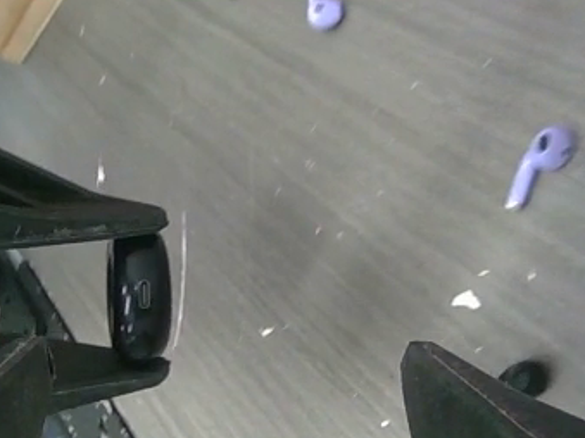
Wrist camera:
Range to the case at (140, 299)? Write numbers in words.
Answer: Twenty-one centimetres
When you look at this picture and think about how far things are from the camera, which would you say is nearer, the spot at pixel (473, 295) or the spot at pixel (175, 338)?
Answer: The spot at pixel (473, 295)
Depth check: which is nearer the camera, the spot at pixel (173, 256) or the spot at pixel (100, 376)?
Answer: The spot at pixel (100, 376)
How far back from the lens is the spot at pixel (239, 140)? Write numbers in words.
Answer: Thirty-seven centimetres
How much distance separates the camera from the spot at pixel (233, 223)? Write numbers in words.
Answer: Thirty-six centimetres
